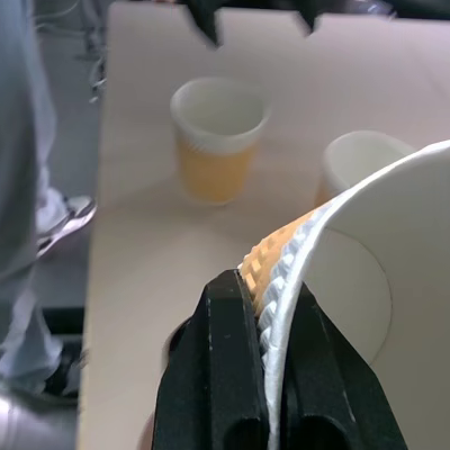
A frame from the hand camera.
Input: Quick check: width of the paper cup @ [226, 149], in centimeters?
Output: 6.5 cm.
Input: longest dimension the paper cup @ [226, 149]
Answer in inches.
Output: 4.0 in.
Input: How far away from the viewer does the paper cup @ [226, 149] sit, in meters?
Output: 0.342 m.
